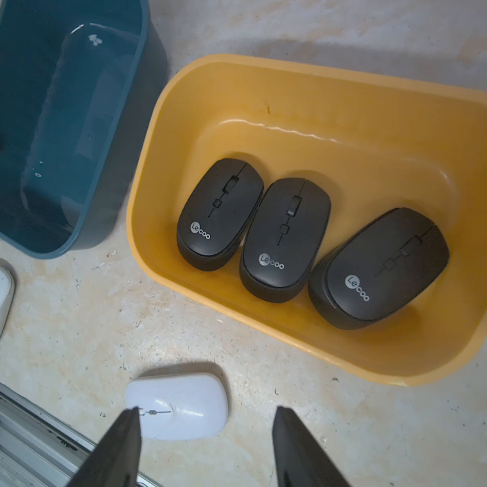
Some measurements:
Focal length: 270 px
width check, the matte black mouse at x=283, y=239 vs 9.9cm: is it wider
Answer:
No
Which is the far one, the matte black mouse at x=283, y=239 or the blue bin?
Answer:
blue bin
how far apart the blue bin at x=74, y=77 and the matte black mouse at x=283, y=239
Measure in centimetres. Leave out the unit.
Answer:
29.4
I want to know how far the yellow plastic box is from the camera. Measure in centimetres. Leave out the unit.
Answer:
18.9
